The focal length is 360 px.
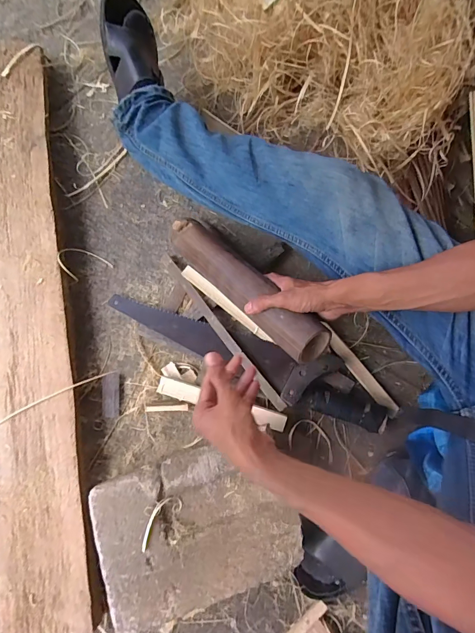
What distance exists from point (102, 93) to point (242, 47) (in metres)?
0.328

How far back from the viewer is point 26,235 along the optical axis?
698 millimetres

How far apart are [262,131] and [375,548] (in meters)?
0.750

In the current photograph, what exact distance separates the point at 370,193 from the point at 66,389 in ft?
1.868

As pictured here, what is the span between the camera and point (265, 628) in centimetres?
57.6

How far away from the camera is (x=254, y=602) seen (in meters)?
0.586

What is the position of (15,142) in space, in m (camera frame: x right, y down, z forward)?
(-0.413, -0.335, 0.738)

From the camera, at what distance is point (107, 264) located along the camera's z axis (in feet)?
2.423

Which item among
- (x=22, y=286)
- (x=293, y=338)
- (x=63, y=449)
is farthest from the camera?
(x=22, y=286)

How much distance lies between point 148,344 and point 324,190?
416 mm

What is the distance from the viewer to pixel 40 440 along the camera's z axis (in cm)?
61.7

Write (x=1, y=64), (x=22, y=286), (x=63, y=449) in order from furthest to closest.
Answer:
(x=1, y=64)
(x=22, y=286)
(x=63, y=449)

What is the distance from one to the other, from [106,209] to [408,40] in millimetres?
642

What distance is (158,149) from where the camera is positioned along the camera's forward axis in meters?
0.679

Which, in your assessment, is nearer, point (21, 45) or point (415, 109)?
point (415, 109)

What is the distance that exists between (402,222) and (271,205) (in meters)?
0.201

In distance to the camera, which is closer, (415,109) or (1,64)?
(415,109)

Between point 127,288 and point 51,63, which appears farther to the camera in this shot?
point 51,63

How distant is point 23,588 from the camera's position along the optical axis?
0.570 meters

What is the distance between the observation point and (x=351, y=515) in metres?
0.314

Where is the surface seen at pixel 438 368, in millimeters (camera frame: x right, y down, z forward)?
(254, 64, 424)

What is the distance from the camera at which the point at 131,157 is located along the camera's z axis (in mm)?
771

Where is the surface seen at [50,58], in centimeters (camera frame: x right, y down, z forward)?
(-39.1, -55.8, 82.0)
